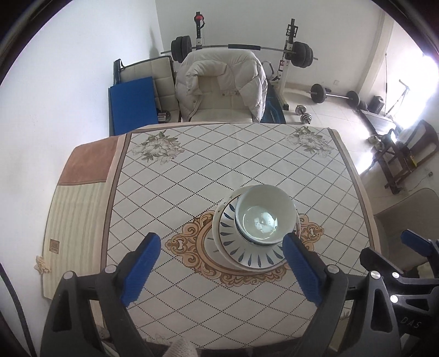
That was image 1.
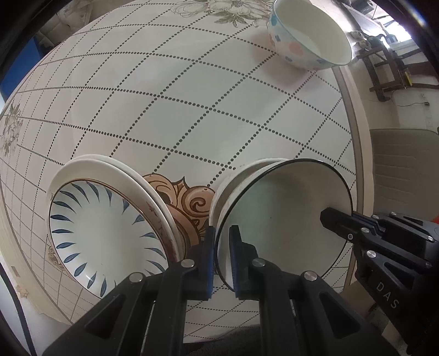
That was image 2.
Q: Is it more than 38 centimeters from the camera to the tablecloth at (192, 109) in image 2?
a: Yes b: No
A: b
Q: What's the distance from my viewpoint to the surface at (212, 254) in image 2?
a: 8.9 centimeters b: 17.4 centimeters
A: a
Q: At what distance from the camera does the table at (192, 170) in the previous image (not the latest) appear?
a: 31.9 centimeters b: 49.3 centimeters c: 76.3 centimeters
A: b
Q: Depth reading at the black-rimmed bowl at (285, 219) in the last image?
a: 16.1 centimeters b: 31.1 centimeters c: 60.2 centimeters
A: a
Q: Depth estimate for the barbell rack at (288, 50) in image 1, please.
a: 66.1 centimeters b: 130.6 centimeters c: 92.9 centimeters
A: b
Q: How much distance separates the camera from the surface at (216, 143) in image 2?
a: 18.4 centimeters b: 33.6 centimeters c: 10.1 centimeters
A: a
